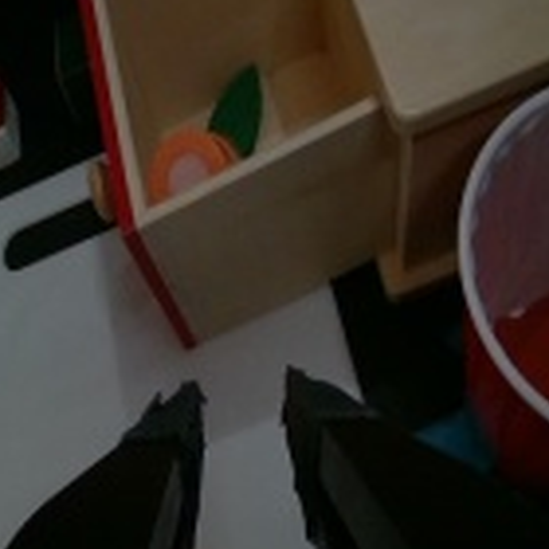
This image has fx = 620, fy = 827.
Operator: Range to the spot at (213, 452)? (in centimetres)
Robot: About 29.0 centimetres.
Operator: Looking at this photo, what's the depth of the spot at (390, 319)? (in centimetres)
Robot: About 30.4 centimetres.
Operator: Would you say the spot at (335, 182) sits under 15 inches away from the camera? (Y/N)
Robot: Y.
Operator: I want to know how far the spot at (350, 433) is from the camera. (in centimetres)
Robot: About 10.9 centimetres.
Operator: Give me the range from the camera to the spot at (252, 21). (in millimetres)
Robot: About 333 millimetres.
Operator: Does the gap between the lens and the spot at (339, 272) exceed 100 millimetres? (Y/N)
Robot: Y.
